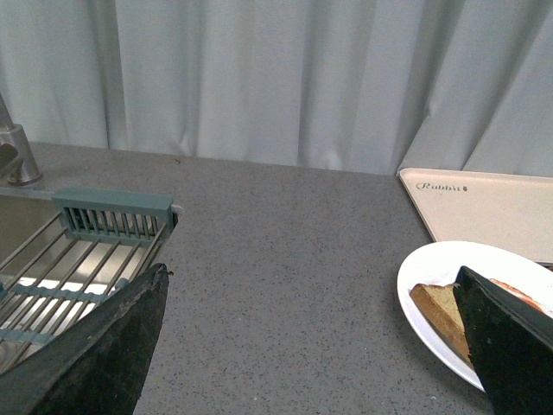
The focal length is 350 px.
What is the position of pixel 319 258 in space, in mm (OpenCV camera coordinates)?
(58, 63, 470)

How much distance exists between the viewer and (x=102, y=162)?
681 millimetres

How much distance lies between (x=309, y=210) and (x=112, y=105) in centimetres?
44.4

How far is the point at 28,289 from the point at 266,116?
0.462 meters

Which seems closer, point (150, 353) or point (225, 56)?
point (150, 353)

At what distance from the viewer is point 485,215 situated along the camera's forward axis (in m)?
0.591

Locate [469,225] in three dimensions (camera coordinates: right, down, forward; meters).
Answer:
(0.318, 0.021, 0.565)

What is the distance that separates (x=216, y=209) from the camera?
22.11 inches

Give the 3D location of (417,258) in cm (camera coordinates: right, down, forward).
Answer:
(17.8, 5.9, 43.4)

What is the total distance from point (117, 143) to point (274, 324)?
551 millimetres

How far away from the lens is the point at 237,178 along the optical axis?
655 mm

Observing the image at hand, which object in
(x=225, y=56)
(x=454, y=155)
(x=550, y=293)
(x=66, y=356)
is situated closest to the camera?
(x=66, y=356)

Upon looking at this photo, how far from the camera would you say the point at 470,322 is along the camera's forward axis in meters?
0.090

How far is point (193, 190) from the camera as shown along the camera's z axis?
0.609m

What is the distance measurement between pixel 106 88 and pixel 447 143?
661 mm

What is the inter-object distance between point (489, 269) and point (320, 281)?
8.81 inches

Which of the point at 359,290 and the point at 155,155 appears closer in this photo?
the point at 359,290

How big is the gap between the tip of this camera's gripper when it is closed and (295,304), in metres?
0.310

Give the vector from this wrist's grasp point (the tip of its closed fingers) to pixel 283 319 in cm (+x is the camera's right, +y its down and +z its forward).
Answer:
(-0.1, 9.7, 27.9)

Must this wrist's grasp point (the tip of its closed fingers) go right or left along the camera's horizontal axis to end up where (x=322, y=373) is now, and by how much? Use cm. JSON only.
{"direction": "right", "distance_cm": 3.6}

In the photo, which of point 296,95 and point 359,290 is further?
point 296,95

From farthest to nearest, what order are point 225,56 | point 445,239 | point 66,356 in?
point 225,56 > point 445,239 > point 66,356

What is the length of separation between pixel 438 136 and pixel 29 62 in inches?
30.23

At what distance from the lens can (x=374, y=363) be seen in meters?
0.341

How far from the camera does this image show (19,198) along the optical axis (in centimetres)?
59.0

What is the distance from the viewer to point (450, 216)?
1.908 ft

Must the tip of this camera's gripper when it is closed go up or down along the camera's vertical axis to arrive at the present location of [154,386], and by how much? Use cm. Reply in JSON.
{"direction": "down", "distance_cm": 13.6}
